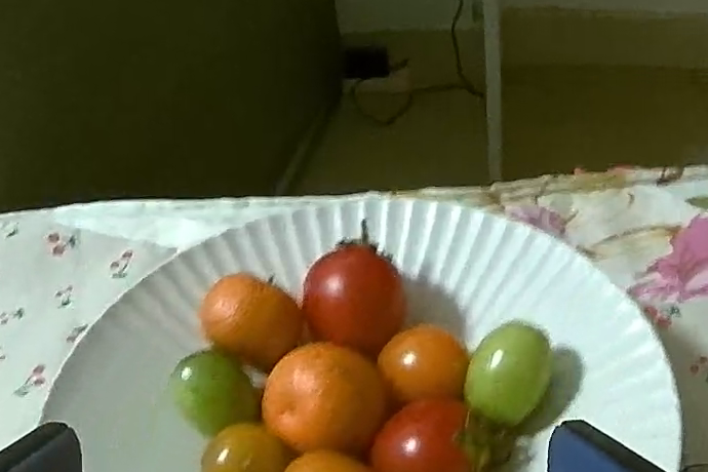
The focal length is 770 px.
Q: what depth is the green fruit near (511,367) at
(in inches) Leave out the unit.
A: 9
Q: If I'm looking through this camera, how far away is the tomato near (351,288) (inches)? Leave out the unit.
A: 11
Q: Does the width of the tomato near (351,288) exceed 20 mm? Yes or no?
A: Yes.
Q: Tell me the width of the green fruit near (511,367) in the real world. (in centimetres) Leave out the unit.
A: 3
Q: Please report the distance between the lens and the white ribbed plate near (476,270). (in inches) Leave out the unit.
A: 11
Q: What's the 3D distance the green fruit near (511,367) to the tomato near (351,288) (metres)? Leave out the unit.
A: 0.06
